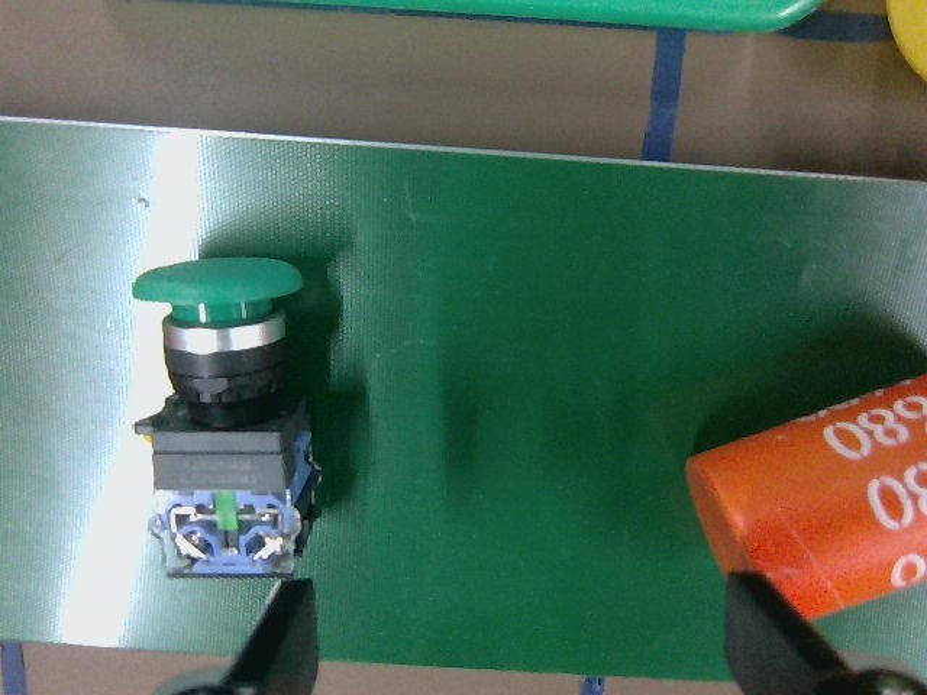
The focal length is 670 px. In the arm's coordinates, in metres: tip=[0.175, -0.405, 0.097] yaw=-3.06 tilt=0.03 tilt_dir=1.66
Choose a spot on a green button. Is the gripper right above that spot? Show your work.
Green button: at (207, 290)
Where the gripper would land: (508, 534)
Offset right in the image ≈ -0.069 m
Offset up in the image ≈ 0.072 m
Image right, in the arm's axes = (cos(yaw), sin(yaw)) = (cos(-3.06), sin(-3.06)) = (-0.997, -0.082)
Image up, in the arm's axes = (-sin(yaw), cos(yaw)) = (0.082, -0.997)
Move = offset right * image right + offset up * image up = -0.069 * (-0.997, -0.082) + 0.072 * (0.082, -0.997) = (0.075, -0.066) m
Target = tip + move = (0.175, -0.405) + (0.075, -0.066) = (0.250, -0.471) m
Distance to move = sqrt(0.075^2 + (-0.066)^2) = 0.100 m
Lined up (within 0.02 m)? 0.100 >= 0.02, so no
